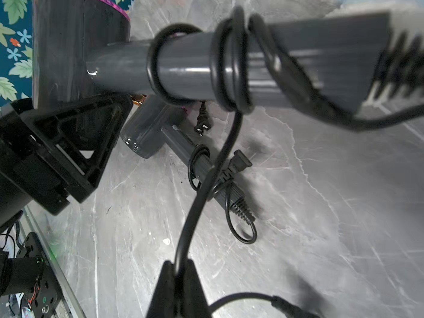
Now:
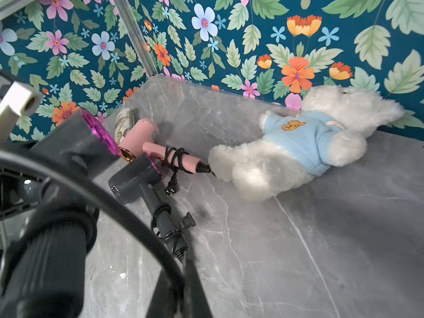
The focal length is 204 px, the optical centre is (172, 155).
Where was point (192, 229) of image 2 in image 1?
[245, 171]
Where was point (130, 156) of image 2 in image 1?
[139, 97]
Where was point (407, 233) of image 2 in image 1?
out of view
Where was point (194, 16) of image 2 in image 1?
out of view
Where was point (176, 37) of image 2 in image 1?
out of view
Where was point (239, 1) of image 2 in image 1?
out of view
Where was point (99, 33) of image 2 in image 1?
out of view
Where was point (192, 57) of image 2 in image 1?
out of view
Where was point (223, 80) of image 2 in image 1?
out of view
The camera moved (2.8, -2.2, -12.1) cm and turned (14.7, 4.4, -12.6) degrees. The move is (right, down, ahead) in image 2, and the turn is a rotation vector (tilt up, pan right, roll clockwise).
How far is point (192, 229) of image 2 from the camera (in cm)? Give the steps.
Match in image 1: (245, 171)
Lens distortion: small, but non-square pixels can throw off triangulation
Depth ≈ 41.3 cm
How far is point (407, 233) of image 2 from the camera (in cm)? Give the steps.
Match in image 1: out of view, so can't triangulate
Depth ≈ 29.6 cm
